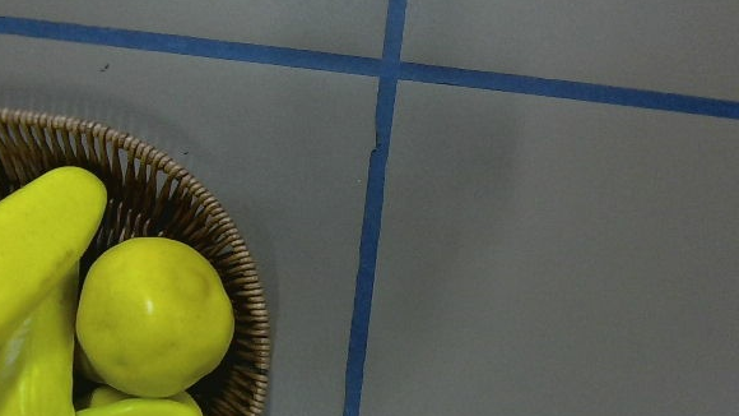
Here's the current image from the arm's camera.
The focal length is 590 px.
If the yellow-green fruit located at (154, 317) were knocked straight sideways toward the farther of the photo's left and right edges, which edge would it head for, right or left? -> Right
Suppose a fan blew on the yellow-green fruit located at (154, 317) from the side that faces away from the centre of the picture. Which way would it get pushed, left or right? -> Right
